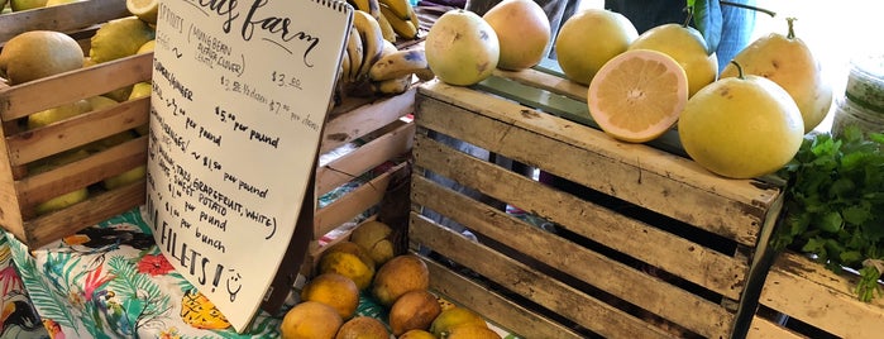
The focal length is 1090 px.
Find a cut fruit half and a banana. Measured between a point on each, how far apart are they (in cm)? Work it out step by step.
Cut fruit half: at (638, 95), depth ≈ 129.7 cm
Banana: at (367, 41), depth ≈ 154.1 cm
Gap in the image plane ≈ 35.1 cm
Depth gap = 154.1 - 129.7 = 24.4 cm
Straight-line distance = sqrt(gap in the image plane^2 + depth gap^2) = sqrt(35.1^2 + 24.4^2) = 42.7 cm
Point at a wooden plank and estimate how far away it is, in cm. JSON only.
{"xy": [601, 161], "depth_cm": 128.4}
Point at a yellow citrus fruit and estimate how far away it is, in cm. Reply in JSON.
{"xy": [741, 127], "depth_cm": 118.6}
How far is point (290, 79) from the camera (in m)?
1.321
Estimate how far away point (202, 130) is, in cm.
143.5
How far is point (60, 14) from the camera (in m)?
1.667
